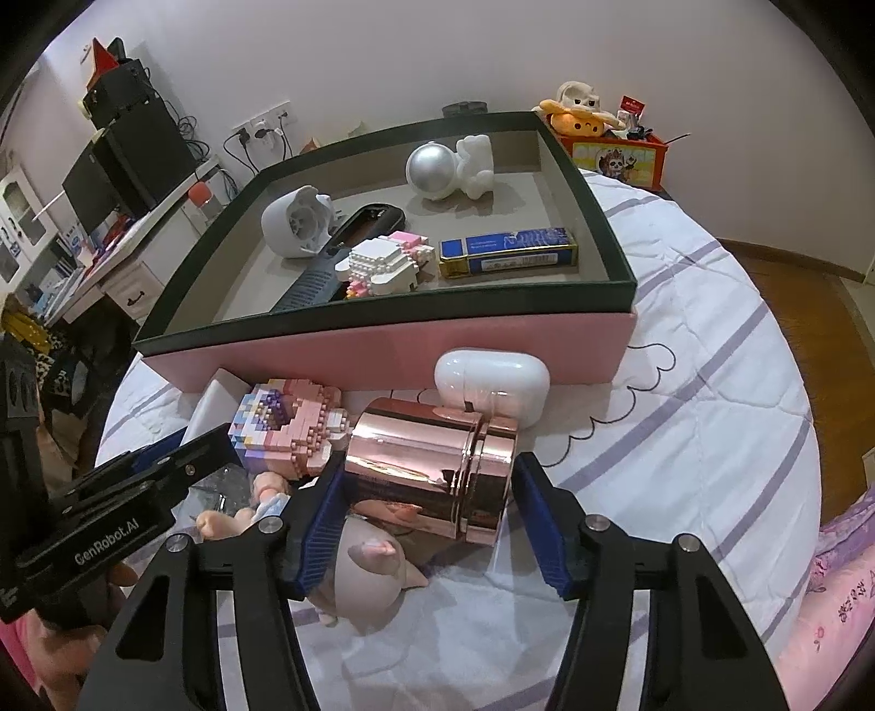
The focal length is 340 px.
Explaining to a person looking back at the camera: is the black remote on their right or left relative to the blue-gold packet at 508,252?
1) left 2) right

2

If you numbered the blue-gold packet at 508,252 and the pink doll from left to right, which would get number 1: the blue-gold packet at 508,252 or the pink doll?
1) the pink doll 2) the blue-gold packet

1

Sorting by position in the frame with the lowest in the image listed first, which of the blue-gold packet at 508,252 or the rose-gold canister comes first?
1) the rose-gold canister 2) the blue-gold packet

1

